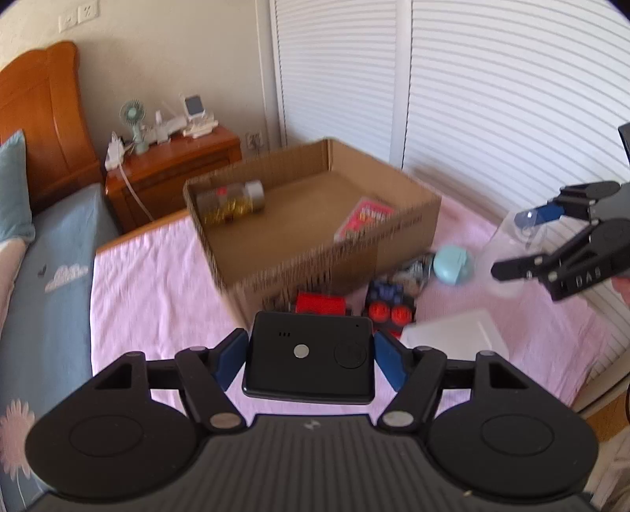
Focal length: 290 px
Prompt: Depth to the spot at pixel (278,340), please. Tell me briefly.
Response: Measured from the camera, the spot at pixel (278,340) is 128 millimeters away.

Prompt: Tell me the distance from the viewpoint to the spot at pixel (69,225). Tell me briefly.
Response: In this image, the depth of the spot at pixel (69,225) is roughly 628 millimeters.

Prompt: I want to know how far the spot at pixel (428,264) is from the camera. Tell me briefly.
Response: The spot at pixel (428,264) has a depth from the camera of 330 millimeters.

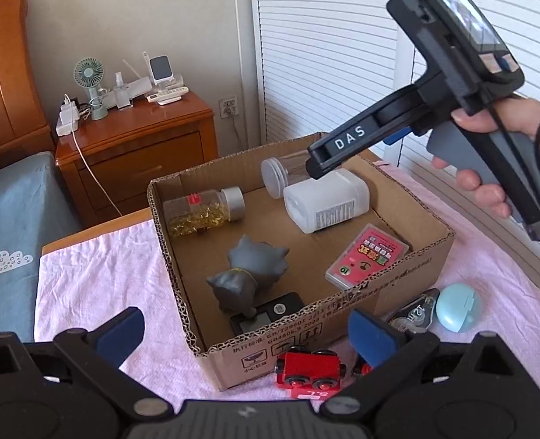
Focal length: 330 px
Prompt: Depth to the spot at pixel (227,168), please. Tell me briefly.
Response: Measured from the camera, the spot at pixel (227,168) is 417 millimeters away.

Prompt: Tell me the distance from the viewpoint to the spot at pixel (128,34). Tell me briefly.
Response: In this image, the depth of the spot at pixel (128,34) is roughly 969 millimeters.

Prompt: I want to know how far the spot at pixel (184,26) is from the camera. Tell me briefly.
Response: The spot at pixel (184,26) has a depth from the camera of 1058 millimeters.

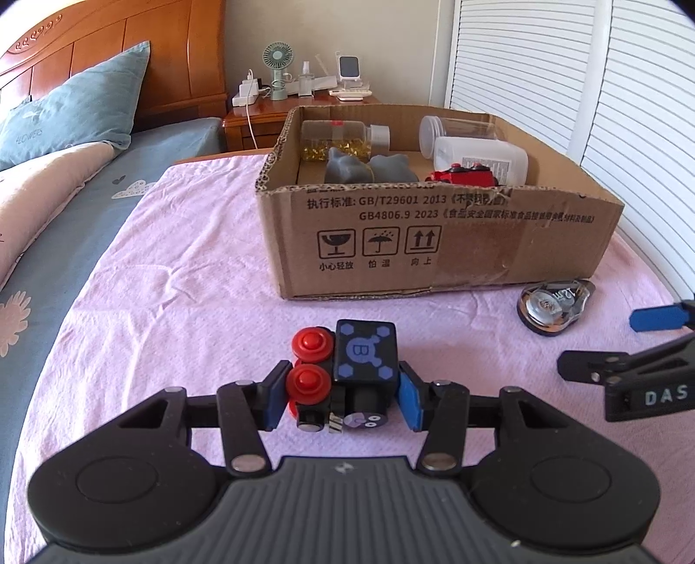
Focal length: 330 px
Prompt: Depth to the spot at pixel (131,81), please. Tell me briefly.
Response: Measured from the camera, the spot at pixel (131,81) is 678 millimeters away.

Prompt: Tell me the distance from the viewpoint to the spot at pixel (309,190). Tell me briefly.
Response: In this image, the depth of the spot at pixel (309,190) is roughly 151 millimeters.

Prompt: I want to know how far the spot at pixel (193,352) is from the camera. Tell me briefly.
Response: The spot at pixel (193,352) has a depth from the camera of 176 millimeters.

